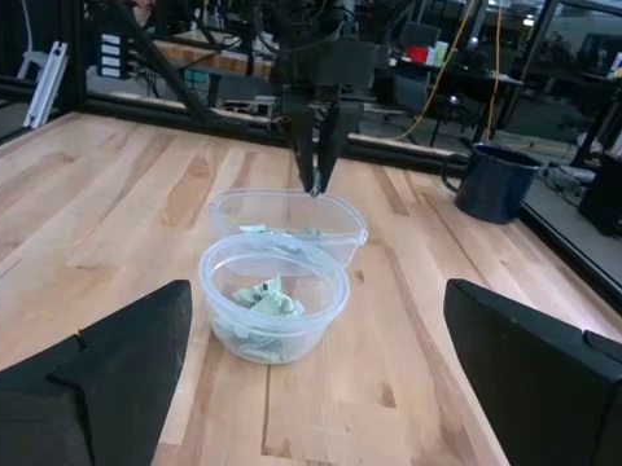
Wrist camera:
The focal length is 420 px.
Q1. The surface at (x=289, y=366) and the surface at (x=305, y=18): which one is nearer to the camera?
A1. The surface at (x=289, y=366) sits closer.

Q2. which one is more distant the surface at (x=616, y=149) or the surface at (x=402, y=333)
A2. My answer is the surface at (x=616, y=149).

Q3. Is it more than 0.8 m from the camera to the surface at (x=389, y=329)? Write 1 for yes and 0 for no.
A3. 0

